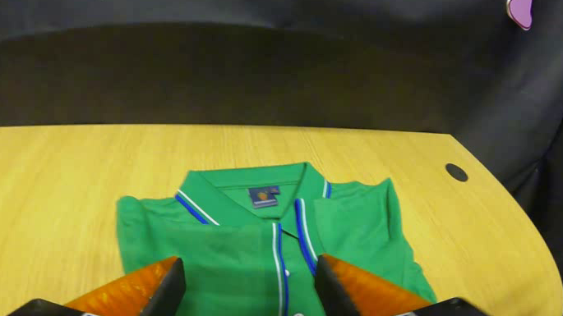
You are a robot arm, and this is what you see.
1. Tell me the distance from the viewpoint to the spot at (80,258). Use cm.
16.8 centimeters
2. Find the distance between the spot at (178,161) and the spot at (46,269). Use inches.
8.5 inches
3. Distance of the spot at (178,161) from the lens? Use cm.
30.7 centimeters
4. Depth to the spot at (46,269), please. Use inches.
5.7 inches
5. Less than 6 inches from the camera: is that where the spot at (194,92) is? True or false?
False
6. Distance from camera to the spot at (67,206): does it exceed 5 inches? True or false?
True
